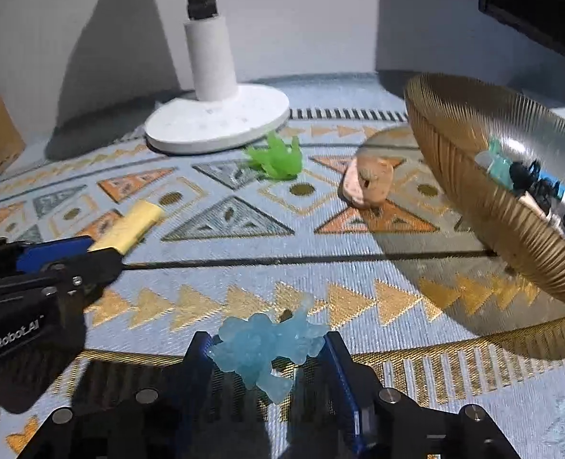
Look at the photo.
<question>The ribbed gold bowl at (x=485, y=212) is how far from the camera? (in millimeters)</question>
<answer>119</answer>
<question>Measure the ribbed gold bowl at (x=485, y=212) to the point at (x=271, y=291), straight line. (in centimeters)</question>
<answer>11.8</answer>
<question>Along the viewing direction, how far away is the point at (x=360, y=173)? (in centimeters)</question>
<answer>20.9</answer>
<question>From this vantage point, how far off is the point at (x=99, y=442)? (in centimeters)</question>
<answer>5.1</answer>
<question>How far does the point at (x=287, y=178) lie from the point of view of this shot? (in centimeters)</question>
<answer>22.3</answer>
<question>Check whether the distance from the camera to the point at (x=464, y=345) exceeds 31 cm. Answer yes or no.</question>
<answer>no</answer>
